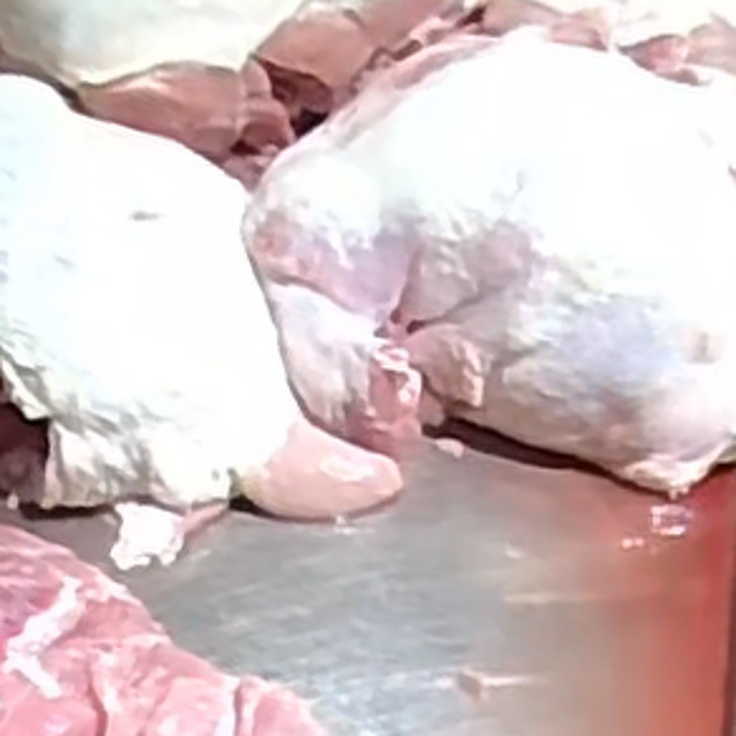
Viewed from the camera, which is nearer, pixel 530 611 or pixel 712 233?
pixel 530 611

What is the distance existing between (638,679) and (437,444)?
0.621ft

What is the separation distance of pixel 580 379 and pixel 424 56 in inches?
9.68

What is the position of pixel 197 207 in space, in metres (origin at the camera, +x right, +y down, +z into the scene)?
(-0.099, -0.093, 0.900)

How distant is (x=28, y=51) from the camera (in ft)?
3.220

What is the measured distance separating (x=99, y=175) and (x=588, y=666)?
383 millimetres

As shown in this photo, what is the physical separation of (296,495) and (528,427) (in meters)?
0.144

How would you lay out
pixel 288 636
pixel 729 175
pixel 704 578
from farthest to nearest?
1. pixel 729 175
2. pixel 704 578
3. pixel 288 636

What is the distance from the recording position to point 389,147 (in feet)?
2.956

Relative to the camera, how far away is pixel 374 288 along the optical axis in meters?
0.866

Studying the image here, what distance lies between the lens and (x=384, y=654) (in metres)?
0.768

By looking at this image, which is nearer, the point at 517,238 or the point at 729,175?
the point at 517,238

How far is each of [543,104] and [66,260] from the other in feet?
0.980

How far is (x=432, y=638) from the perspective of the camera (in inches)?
30.78

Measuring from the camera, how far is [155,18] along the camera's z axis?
0.949m

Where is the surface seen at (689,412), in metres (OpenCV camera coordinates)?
(0.178, 0.026, 0.877)

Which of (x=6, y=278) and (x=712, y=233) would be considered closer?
(x=6, y=278)

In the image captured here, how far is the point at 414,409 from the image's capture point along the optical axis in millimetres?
873

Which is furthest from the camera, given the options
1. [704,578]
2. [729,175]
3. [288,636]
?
[729,175]

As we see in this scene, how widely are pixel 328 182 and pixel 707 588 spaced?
30.7 centimetres

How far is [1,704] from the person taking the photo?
635 mm

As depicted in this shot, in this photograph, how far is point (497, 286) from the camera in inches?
34.14

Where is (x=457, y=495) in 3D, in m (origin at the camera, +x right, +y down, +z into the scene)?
(0.051, 0.072, 0.878)
